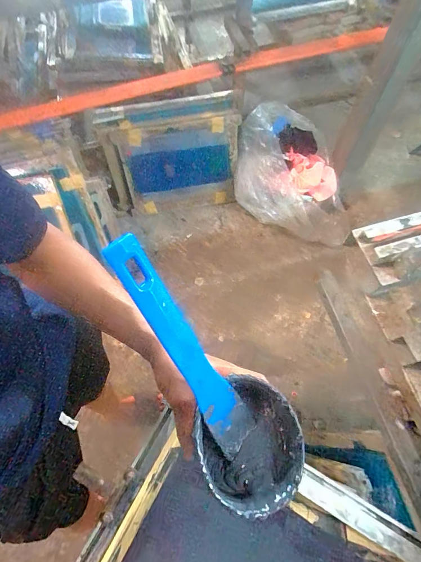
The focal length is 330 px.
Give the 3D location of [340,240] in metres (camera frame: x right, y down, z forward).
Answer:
(0.586, -0.181, 1.492)

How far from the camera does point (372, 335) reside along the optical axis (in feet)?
1.766

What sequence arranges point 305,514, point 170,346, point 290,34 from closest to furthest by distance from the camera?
point 170,346 < point 305,514 < point 290,34

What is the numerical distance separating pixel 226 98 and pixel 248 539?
4.369 feet

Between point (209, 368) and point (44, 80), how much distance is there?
1657mm

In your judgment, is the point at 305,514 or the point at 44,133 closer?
the point at 305,514

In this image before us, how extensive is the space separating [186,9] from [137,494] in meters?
2.124

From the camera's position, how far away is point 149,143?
4.400 feet

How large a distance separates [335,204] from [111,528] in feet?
4.779

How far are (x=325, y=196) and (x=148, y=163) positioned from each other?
77.7 centimetres

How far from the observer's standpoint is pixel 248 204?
4.800 feet

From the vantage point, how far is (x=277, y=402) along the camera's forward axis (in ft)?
1.128

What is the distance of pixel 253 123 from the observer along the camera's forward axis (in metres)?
1.391

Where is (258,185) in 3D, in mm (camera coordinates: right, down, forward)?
(205, -407, 1415)

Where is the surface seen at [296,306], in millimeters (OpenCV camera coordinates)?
(361, 107, 1389)

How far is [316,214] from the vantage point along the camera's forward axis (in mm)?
1463

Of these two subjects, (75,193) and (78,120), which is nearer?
(75,193)

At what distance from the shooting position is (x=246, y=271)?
58.15 inches

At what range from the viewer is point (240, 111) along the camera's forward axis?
130.7cm

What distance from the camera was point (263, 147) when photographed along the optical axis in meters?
1.382

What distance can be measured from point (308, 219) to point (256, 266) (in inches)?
11.92

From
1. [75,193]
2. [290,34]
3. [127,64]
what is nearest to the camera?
[75,193]

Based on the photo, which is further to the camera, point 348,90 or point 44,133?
point 348,90
